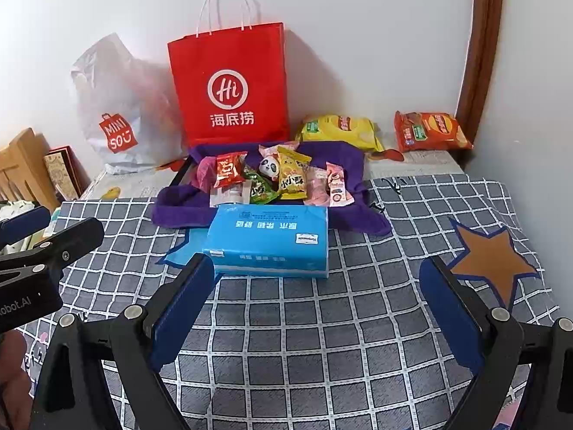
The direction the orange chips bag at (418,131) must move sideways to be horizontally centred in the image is left.
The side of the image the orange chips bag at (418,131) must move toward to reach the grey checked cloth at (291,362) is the left.
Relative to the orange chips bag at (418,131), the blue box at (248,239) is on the left in the image.
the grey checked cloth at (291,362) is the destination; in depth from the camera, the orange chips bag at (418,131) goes closer
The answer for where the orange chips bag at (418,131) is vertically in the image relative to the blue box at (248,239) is up.
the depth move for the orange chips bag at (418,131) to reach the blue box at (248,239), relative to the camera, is closer
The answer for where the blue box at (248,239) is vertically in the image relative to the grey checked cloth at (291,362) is up.
